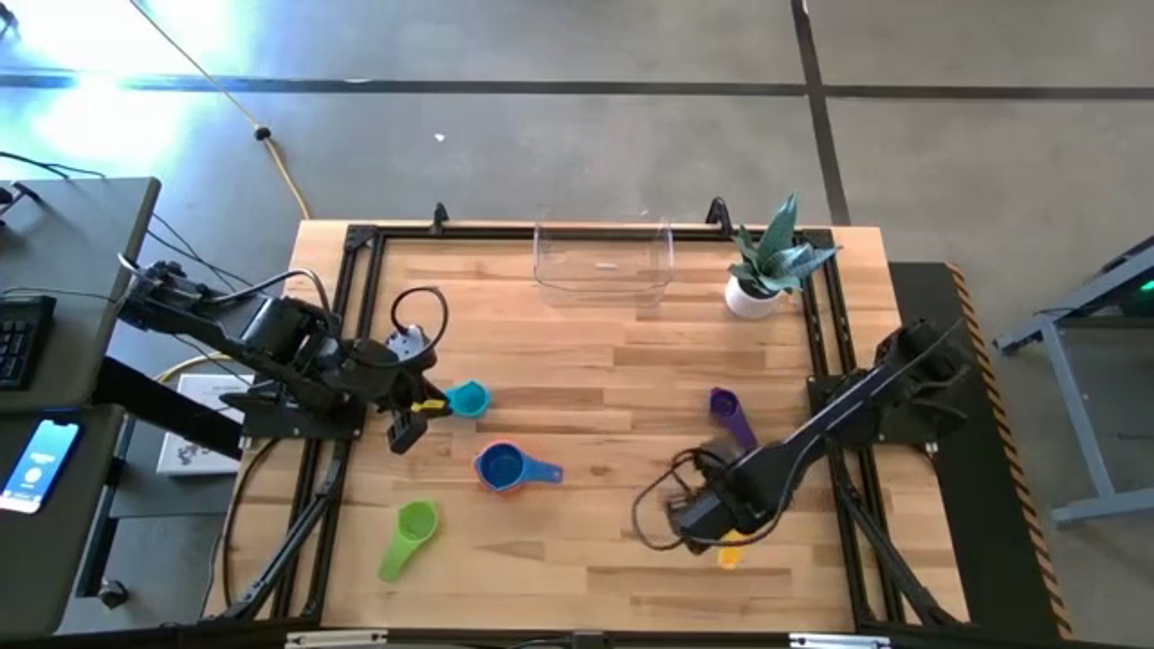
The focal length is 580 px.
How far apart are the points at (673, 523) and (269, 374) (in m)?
0.64
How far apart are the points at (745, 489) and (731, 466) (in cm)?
3.3
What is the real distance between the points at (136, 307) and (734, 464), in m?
0.75
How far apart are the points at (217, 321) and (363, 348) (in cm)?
17.8
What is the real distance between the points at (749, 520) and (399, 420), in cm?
44.3
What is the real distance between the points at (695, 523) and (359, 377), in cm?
42.9
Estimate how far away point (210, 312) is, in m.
0.65
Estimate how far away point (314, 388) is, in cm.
90.1
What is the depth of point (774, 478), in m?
0.67
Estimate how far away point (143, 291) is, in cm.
66.8
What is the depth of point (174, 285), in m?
0.67
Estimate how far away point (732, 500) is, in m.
0.71
